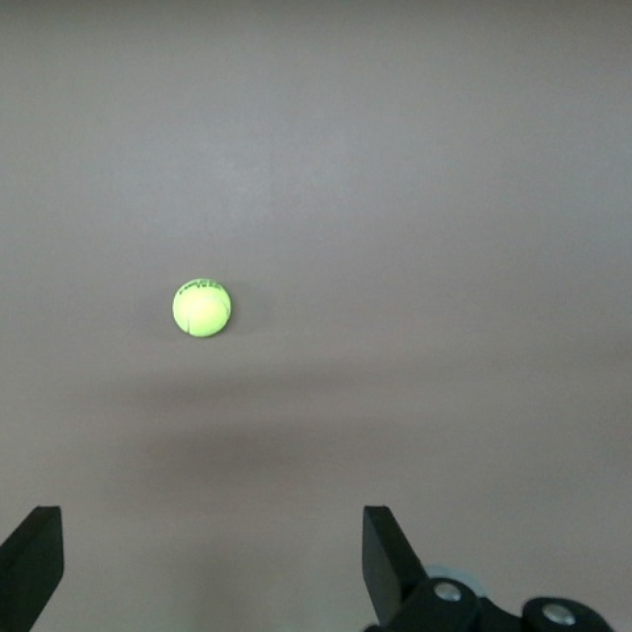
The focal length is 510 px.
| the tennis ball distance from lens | 569 mm |
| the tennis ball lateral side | left |
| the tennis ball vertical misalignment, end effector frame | 48 mm up |
